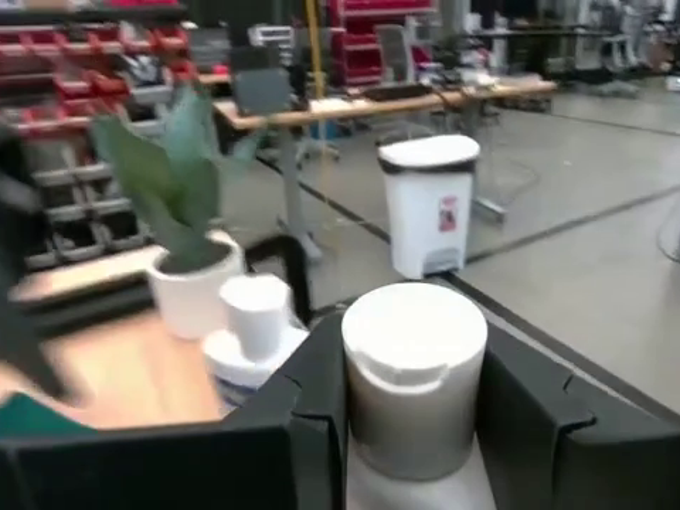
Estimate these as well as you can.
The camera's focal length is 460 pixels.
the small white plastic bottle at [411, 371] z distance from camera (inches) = 3
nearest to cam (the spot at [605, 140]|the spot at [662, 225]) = spot at [662, 225]
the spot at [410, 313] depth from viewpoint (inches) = 3
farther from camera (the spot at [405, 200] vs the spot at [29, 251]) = spot at [405, 200]
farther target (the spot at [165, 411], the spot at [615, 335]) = spot at [615, 335]
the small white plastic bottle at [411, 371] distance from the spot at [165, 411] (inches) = 15
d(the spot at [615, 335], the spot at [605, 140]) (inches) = 124
